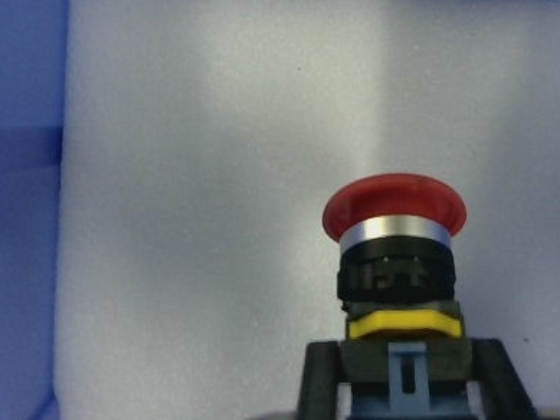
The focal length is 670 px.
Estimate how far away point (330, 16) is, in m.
0.224
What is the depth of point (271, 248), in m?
0.223
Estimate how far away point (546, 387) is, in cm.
23.7
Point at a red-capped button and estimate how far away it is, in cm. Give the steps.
Pixel: (387, 193)
Edge pixels: (325, 209), (463, 202)
Size in the image = √((463 − 325)² + (209 − 202)²) = 138 px
True size ≈ 3.5 cm
Distance from the camera = focal length × true size ÷ size in the image = 670 × 3.5 ÷ 138 = 17.0 cm
